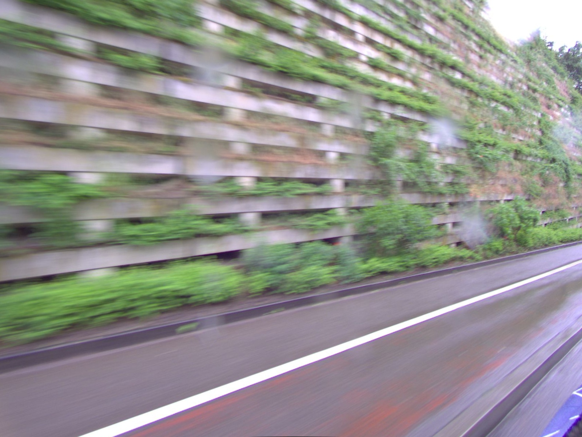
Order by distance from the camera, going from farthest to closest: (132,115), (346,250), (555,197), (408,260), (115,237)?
(555,197) → (408,260) → (346,250) → (132,115) → (115,237)

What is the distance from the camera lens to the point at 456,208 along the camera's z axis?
11.2m

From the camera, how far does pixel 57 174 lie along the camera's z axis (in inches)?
183

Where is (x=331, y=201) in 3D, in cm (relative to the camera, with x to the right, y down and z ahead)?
(84, -33, 747)

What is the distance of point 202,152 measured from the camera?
5679 millimetres

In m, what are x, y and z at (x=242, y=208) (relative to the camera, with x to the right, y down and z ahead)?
(-0.82, -0.16, 6.06)

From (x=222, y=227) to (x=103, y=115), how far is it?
217 centimetres

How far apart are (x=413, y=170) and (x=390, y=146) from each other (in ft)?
3.18

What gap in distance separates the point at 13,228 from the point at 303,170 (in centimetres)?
463

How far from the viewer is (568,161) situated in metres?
20.6

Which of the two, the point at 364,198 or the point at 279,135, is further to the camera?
the point at 364,198

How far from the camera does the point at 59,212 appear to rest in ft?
14.1

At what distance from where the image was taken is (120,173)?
15.7 ft

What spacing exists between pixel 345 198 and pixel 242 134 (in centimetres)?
269

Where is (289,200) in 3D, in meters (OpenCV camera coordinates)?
(-0.02, -0.32, 6.75)

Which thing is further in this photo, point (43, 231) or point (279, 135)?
point (279, 135)

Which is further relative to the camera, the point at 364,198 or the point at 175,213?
the point at 364,198

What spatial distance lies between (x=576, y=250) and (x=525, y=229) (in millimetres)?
2421

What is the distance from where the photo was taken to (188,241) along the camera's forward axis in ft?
17.4

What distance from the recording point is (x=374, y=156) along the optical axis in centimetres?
874

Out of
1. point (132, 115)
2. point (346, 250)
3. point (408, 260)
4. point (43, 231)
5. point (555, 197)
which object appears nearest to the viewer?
point (43, 231)

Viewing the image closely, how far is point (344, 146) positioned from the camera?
26.5 ft

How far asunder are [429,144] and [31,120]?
33.0 ft
